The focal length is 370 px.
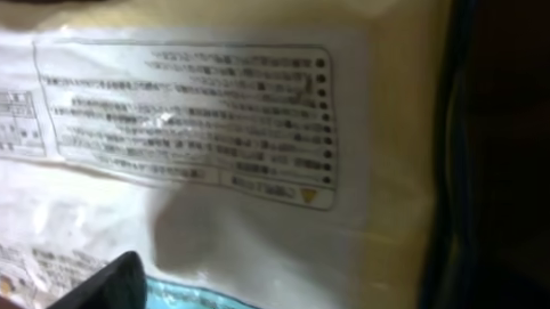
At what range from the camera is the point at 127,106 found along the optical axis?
9.0cm

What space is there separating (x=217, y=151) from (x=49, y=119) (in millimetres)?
56

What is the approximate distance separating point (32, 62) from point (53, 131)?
20mm

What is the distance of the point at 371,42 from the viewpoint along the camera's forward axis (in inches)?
2.45

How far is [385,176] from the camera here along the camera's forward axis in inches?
2.75

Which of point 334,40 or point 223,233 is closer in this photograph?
point 334,40

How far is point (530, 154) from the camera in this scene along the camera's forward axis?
85 mm

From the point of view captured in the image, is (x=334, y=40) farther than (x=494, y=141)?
No

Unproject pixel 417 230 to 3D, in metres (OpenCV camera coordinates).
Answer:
(0.028, 0.015, 0.073)

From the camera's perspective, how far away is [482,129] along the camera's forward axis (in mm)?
89

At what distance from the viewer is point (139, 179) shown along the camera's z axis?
0.314 ft

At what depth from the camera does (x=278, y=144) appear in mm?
75

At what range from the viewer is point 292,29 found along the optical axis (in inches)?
2.60

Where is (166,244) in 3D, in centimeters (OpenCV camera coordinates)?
(-2.8, 2.3, 9.7)

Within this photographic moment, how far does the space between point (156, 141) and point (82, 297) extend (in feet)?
0.117

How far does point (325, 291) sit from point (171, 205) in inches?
1.66

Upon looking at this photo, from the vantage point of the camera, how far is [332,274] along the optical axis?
0.257 feet

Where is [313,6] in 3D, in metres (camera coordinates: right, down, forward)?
(0.007, -0.026, 0.064)

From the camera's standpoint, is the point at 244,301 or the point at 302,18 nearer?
the point at 302,18

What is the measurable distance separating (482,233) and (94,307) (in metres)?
0.090

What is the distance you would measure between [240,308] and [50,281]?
0.077 m
